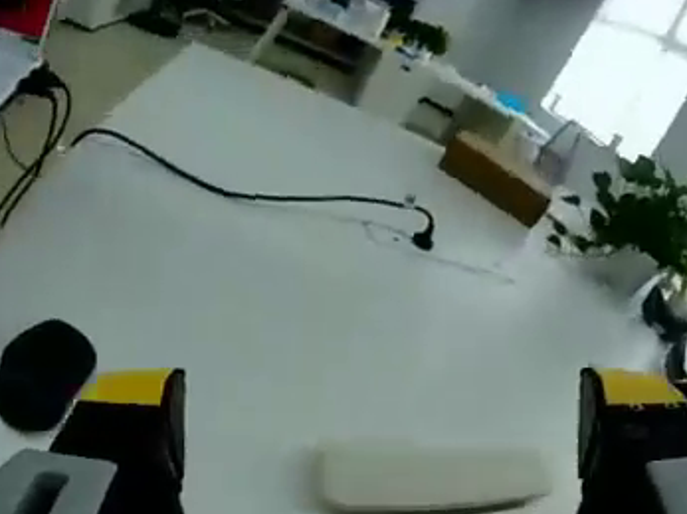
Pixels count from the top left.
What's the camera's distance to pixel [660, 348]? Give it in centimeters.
approx. 73.7 cm
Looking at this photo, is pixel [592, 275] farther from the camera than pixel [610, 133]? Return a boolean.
false
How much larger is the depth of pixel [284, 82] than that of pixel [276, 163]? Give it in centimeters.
approx. 35.4 cm
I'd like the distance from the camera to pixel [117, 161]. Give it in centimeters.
approx. 48.7 cm
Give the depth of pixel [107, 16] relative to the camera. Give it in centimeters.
approx. 277.3 cm
